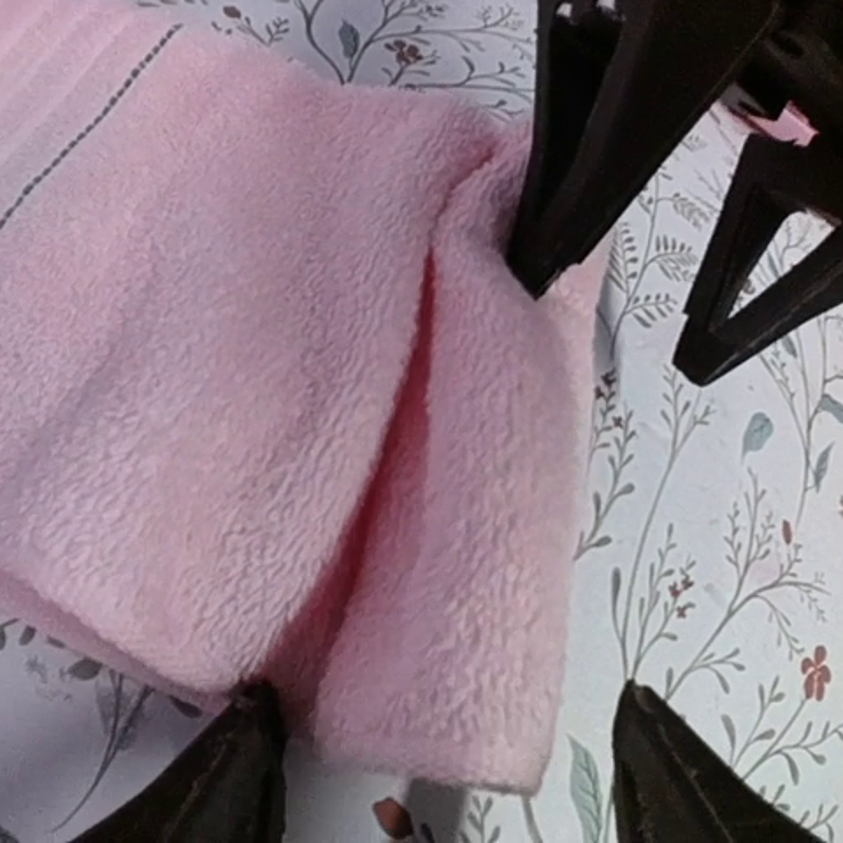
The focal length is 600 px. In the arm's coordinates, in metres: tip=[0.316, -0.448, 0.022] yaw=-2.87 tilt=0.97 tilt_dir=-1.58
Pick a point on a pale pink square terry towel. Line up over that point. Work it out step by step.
Pale pink square terry towel: pixel (237, 413)
Going straight down, the gripper lands at: (448, 716)
Gap right in the image: about -0.041 m
Gap up in the image: about 0.050 m
Image right, in the arm's axes = (cos(yaw), sin(yaw)) = (cos(-2.87), sin(-2.87)) = (-0.963, -0.268)
Image up, in the arm's axes = (-sin(yaw), cos(yaw)) = (0.268, -0.963)
Move = gap right * image right + gap up * image up = -0.041 * (-0.963, -0.268) + 0.050 * (0.268, -0.963) = (0.053, -0.037) m
Goal = tip + move = (0.316, -0.448) + (0.053, -0.037) = (0.369, -0.485) m
Distance to move = sqrt(0.053^2 + (-0.037)^2) = 0.065 m
Lined up already (within 0.02 m)? 0.065 >= 0.02, so no
